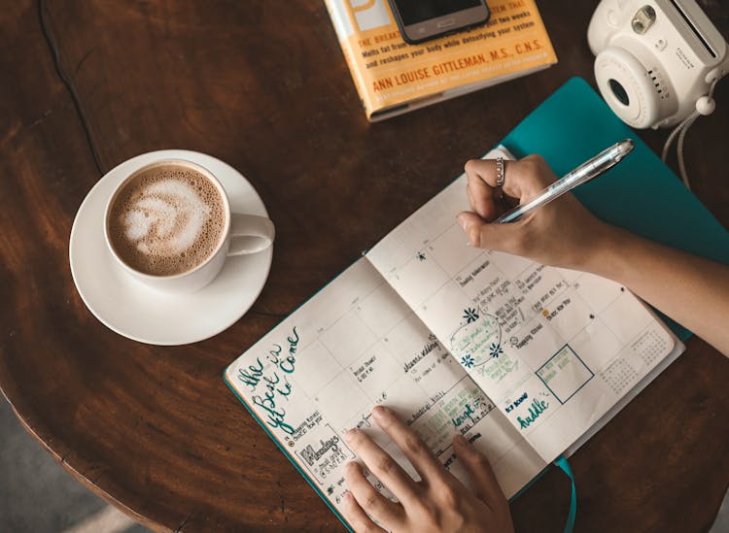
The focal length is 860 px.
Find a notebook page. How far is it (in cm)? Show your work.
Position in the image: (364, 375)
Opposite edges: (254, 346), (545, 465)
Span in the image = sqrt((545 - 254)^2 + (465 - 346)^2) = 314 px
True span: about 24.2 cm
Depth = focal length * true span / span in the image = 860 * 24.2 / 314 = 66.3 cm
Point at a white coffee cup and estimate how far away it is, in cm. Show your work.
Position in the image: (226, 245)
Opposite edges: (104, 235), (273, 237)
Span in the image = sqrt((273 - 104)^2 + (237 - 235)^2) = 169 px
True span: about 12.0 cm
Depth = focal length * true span / span in the image = 860 * 12.0 / 169 = 61.1 cm
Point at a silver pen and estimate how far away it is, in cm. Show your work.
Position in the image: (572, 180)
Opposite edges: (497, 222), (633, 143)
Span in the image = sqrt((633 - 497)^2 + (222 - 143)^2) = 157 px
True span: about 10.4 cm
Depth = focal length * true span / span in the image = 860 * 10.4 / 157 = 57.0 cm
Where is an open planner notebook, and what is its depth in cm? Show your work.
Position in the image: (450, 354)
Opposite edges: (225, 378), (672, 335)
Span in the image = sqrt((672 - 225)^2 + (378 - 335)^2) = 449 px
True span: about 34.8 cm
Depth = focal length * true span / span in the image = 860 * 34.8 / 449 = 66.7 cm
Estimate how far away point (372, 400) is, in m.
0.661
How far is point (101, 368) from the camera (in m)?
0.658
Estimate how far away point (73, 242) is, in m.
0.646
